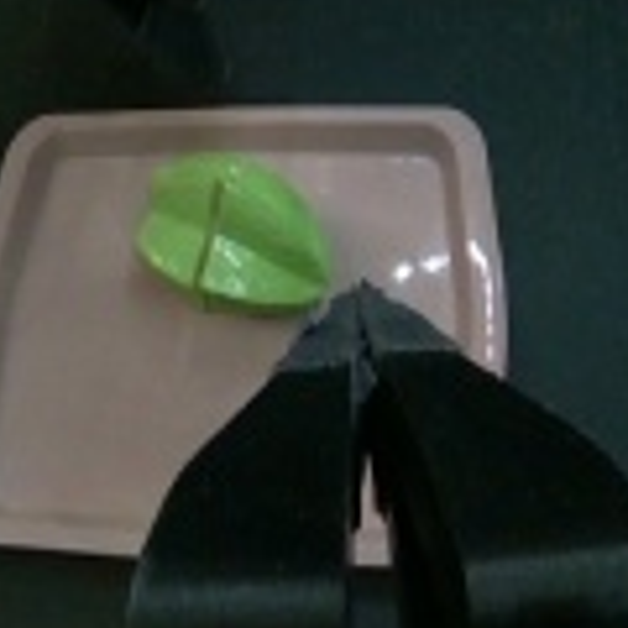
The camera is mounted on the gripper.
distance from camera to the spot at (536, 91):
36.8 cm
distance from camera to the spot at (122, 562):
31.2 cm
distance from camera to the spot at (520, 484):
8.4 cm
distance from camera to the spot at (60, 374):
33.8 cm
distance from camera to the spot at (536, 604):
7.3 cm
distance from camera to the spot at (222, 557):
7.7 cm
